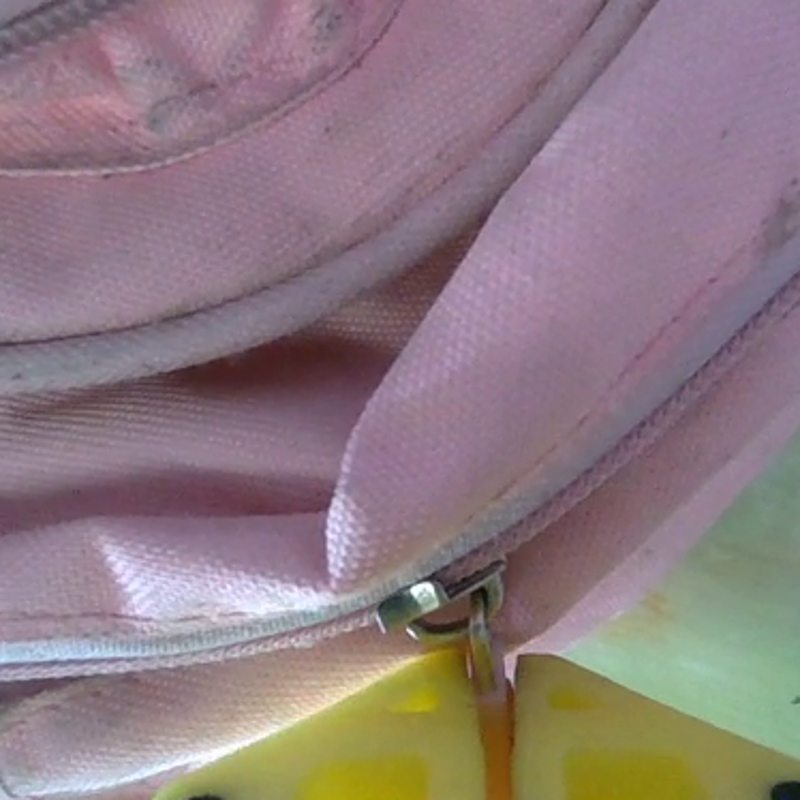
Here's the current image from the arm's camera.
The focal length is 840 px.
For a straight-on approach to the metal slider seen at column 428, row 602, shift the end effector 0.01 meters to the left and 0.01 meters up.
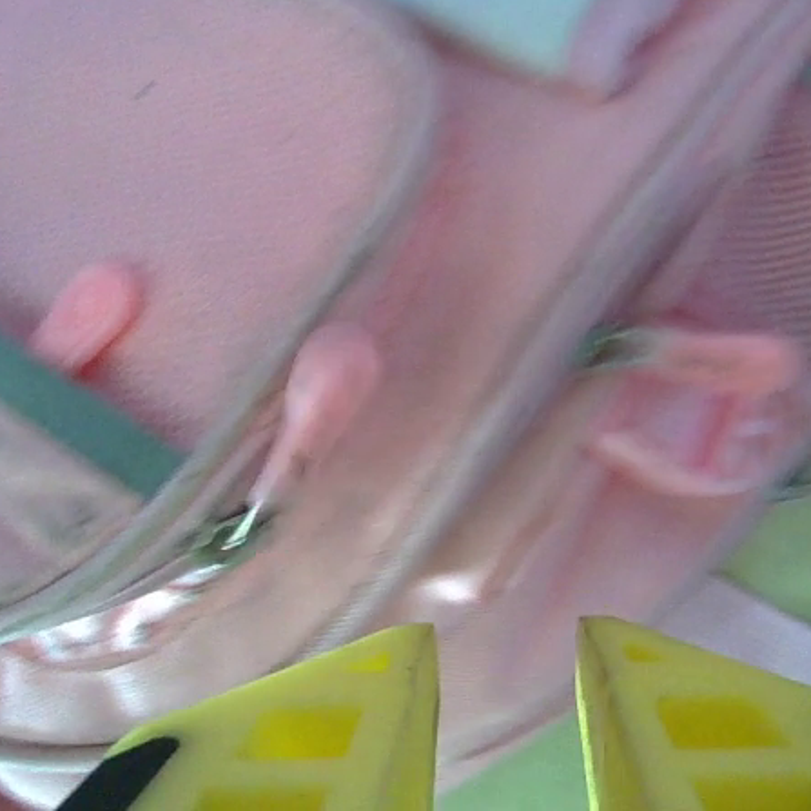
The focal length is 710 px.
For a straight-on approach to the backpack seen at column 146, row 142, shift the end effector 0.08 meters to the left and 0.05 meters up.
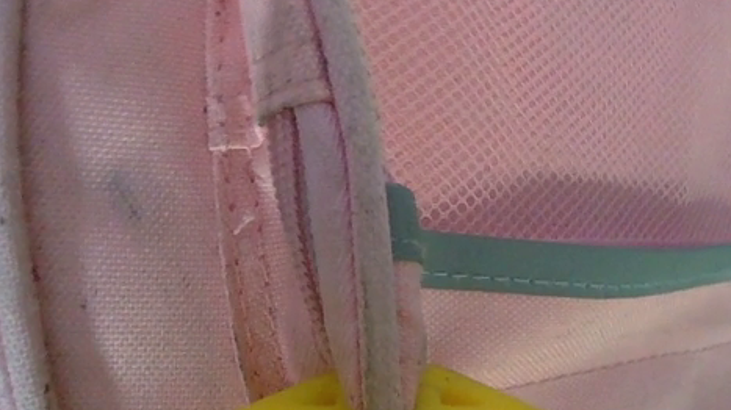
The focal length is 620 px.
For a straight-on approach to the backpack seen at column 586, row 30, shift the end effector 0.04 meters to the right and 0.04 meters up.
